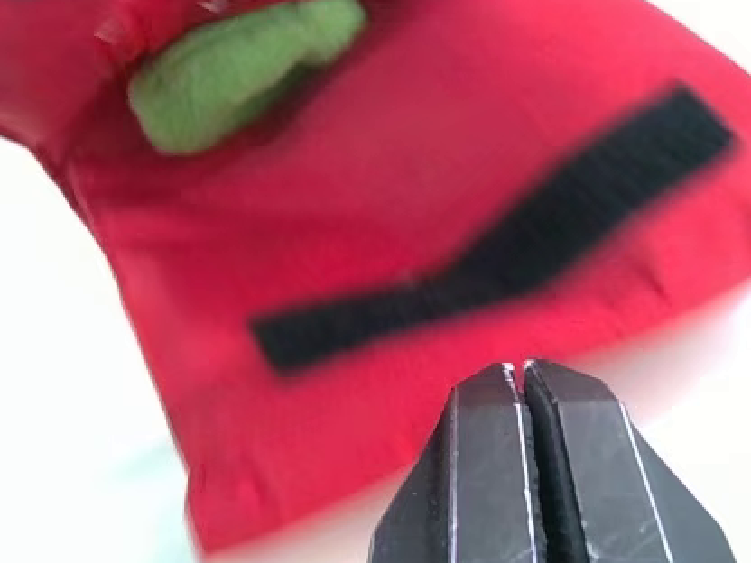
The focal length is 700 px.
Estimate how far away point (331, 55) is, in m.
0.177
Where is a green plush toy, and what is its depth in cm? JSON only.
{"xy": [226, 73], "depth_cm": 16.3}
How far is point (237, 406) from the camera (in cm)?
14.4
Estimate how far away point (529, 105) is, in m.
0.168
